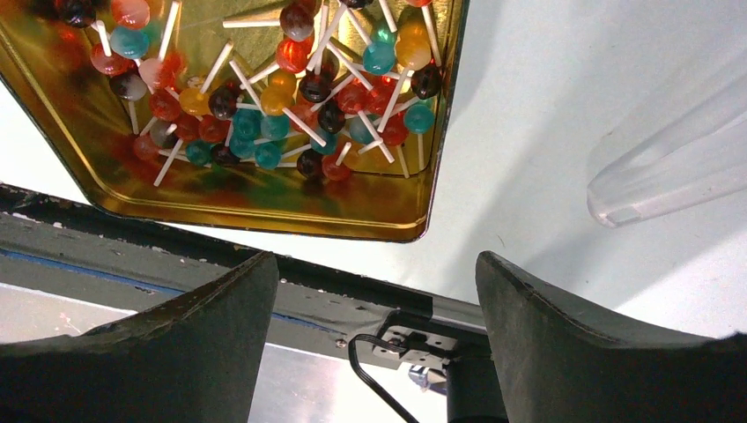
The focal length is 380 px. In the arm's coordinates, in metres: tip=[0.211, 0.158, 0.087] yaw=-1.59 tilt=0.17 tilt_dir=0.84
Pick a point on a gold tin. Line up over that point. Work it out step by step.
Gold tin: pixel (372, 207)
Spot straight below the gripper: (393, 148)
Error right in the image ≈ -0.010 m
Error up in the image ≈ -0.025 m
Image right, in the arm's axes = (cos(yaw), sin(yaw)) = (cos(-1.59), sin(-1.59)) = (-0.019, -1.000)
Image up, in the arm's axes = (-sin(yaw), cos(yaw)) = (1.000, -0.019)
Move = error right × image right + error up × image up = -0.010 × (-0.019, -1.000) + (-0.025) × (1.000, -0.019) = (-0.025, 0.010) m
New position = tip + move = (0.211, 0.158) + (-0.025, 0.010) = (0.186, 0.168) m
Distance to move = √((-0.025)² + 0.010²) = 0.027 m
Already lined up (within 0.02 m)? 0.027 ≥ 0.02, so no
